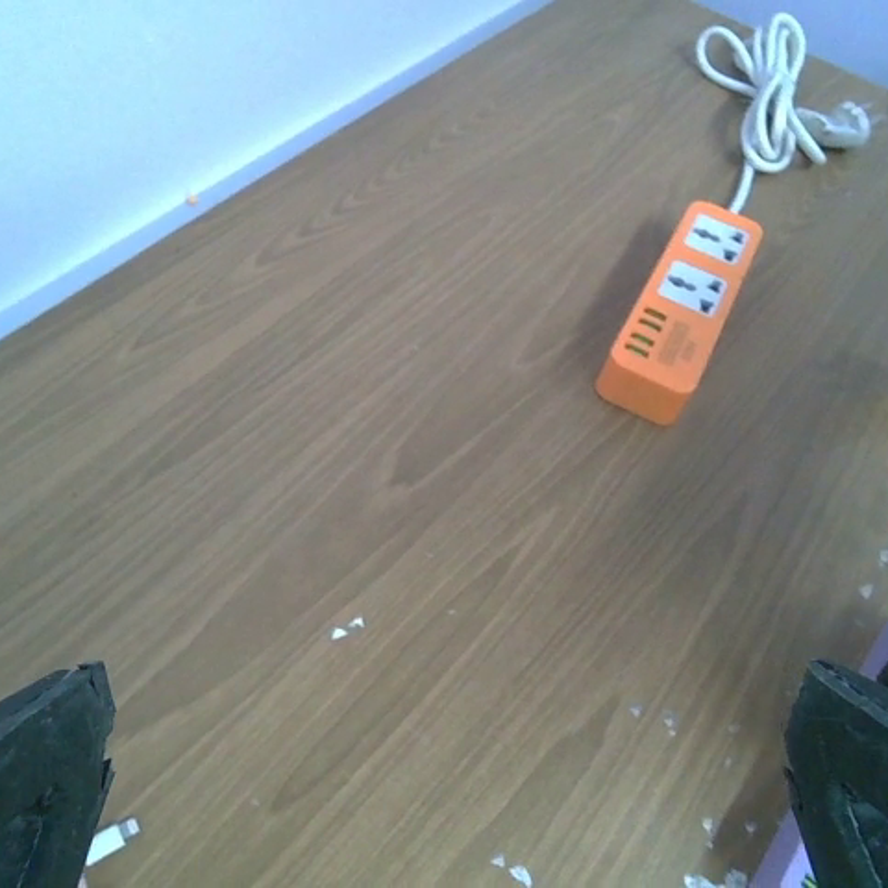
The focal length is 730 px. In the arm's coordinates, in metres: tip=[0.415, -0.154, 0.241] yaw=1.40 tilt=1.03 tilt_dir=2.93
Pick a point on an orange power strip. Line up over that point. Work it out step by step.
Orange power strip: at (661, 350)
Spot straight below the gripper: (410, 856)
Offset right in the image: about 0.133 m
Offset up in the image: about 0.236 m
Image right, in the arm's axes = (cos(yaw), sin(yaw)) = (cos(1.40), sin(1.40)) = (0.170, 0.985)
Image up, in the arm's axes = (-sin(yaw), cos(yaw)) = (-0.985, 0.170)
Move = offset right * image right + offset up * image up = 0.133 * (0.170, 0.985) + 0.236 * (-0.985, 0.170) = (-0.210, 0.171) m
New position = tip + move = (0.415, -0.154) + (-0.210, 0.171) = (0.205, 0.017) m
Length of the move = sqrt((-0.210)^2 + 0.171^2) = 0.271 m
Lined up before the move (within 0.02 m)? 0.271 >= 0.02, so no
